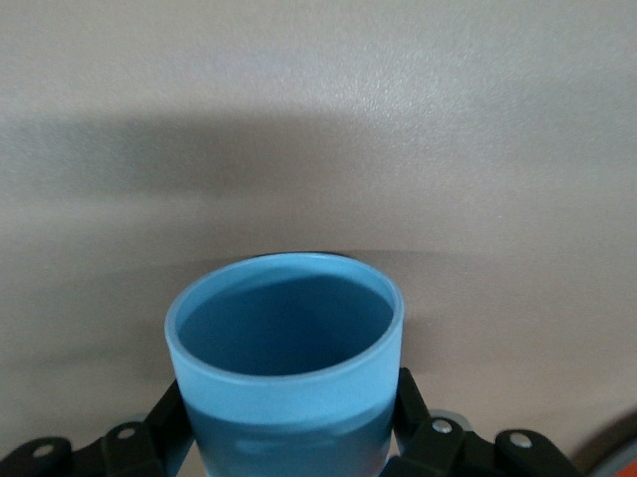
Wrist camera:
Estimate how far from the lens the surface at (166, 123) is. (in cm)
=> It's about 14.6 centimetres away.
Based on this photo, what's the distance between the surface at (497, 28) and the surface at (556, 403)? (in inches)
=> Just about 6.7 inches.
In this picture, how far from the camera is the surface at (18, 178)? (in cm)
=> Maybe 15.0 centimetres.
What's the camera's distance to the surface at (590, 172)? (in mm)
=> I'd say 154 millimetres.
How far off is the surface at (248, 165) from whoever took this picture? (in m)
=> Close to 0.151 metres.
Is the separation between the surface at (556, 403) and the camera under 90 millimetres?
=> no
